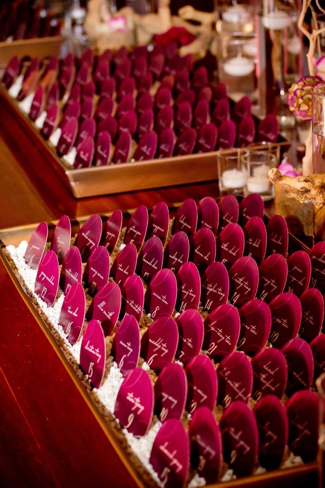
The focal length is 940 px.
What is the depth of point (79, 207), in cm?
161.4
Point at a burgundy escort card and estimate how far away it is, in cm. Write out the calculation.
Position in the image: (239, 439)
Edges: (236, 402), (243, 475)
Size in pixels = √((243 - 236)² + (475 - 402)²) = 73 px
Actual size ≈ 7.6 cm
Depth = focal length × actual size / size in pixels = 940 × 7.6 / 73 = 97.9 cm
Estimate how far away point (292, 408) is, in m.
0.980
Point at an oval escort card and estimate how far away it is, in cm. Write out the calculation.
Position in the image: (206, 444)
Edges: (201, 406), (210, 482)
Size in pixels = √((210 - 201)² + (482 - 406)²) = 77 px
Actual size ≈ 7.7 cm
Depth = focal length × actual size / size in pixels = 940 × 7.7 / 77 = 94.0 cm
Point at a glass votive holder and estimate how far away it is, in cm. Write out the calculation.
Position in the image: (258, 173)
Edges: (256, 150), (263, 200)
Size in pixels = √((263 - 256)² + (200 - 150)²) = 50 px
Actual size ≈ 8.2 cm
Depth = focal length × actual size / size in pixels = 940 × 8.2 / 50 = 154.2 cm
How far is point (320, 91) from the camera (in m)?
1.271
